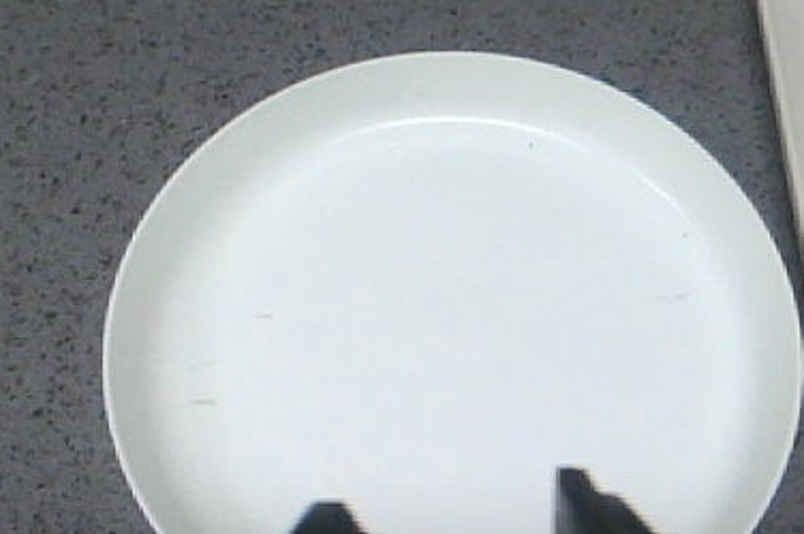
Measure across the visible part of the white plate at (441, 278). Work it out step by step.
Actual size: about 18.2 cm
Edge pixels: (155, 526), (741, 194)
Apparent size = sqrt((741 - 155)^2 + (526 - 194)^2) = 674 px
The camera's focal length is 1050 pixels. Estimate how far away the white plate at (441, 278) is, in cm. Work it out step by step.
Depth = focal length * actual size / apparent size = 1050 * 18.2 / 674 = 28.4 cm
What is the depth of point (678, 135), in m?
0.309
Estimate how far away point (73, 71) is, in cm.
34.5
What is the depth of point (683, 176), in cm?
30.9
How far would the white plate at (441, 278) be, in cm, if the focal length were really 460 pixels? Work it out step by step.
Depth = focal length * actual size / apparent size = 460 * 18.2 / 674 = 12.4 cm
